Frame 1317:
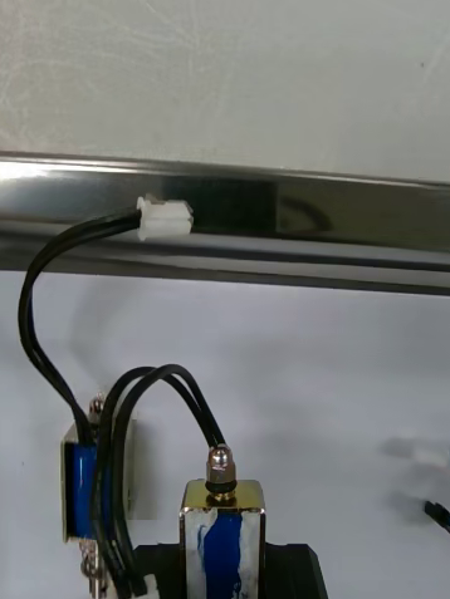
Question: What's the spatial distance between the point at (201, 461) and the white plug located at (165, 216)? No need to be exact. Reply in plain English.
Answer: Roughly 3 inches in a straight line.

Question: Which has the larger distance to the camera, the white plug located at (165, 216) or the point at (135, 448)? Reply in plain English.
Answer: Probably the point at (135, 448).

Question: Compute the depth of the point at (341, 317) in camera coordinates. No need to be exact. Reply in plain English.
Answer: That's 5 inches.

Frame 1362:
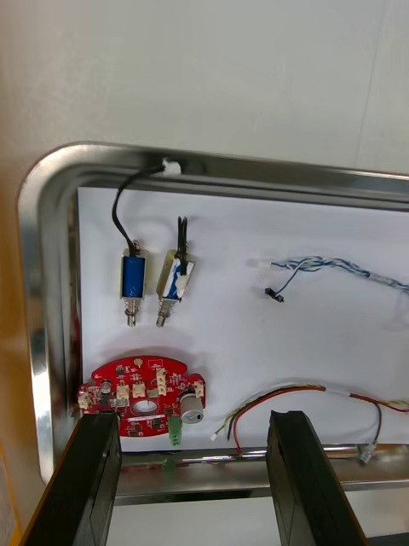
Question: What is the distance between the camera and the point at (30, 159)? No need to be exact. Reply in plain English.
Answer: Roughly 7 inches.

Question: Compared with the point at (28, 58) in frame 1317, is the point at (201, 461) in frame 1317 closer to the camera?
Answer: no

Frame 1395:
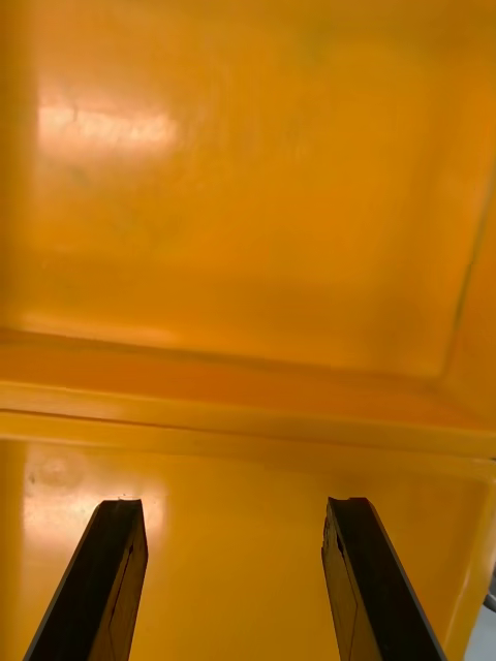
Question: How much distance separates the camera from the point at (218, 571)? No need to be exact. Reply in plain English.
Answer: Estimated at 12 inches.

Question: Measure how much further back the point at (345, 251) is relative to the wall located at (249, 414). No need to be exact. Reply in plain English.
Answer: About 2 inches.

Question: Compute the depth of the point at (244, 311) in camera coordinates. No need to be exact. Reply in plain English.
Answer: The depth is 10 inches.

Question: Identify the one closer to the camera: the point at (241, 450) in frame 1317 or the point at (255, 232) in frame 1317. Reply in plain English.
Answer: It looks like the point at (255, 232) in frame 1317 is nearer.

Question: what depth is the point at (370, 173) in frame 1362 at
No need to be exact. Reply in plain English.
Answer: 8 inches from the camera.

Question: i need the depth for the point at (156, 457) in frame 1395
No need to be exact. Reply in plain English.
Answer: 11 inches from the camera.

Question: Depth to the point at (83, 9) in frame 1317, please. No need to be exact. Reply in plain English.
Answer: 4 inches, roughly.

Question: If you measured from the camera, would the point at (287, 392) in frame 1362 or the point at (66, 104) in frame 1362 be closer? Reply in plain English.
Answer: I'd say the point at (66, 104) in frame 1362.

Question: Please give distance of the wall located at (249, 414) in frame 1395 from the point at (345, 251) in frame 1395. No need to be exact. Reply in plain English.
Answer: Roughly 5 inches in a straight line.

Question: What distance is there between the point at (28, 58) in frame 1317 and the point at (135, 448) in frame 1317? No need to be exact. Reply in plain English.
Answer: About 4 inches apart.

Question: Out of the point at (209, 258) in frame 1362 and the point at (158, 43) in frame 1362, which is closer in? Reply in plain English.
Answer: The nearer one is the point at (158, 43) in frame 1362.

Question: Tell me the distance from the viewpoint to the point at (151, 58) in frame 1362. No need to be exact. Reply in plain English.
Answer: Depth: 7 inches.

